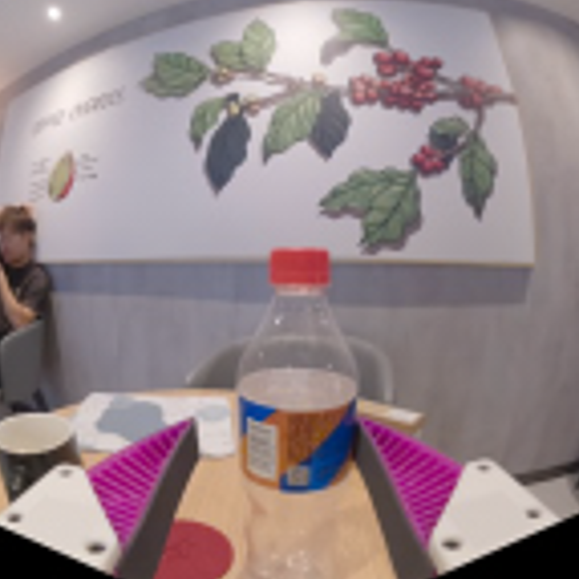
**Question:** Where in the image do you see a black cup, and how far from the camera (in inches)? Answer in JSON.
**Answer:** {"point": [66, 447], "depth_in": 9.2}

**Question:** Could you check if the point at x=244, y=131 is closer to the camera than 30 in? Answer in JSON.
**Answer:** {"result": false}

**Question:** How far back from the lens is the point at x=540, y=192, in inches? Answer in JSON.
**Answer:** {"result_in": 45.4}

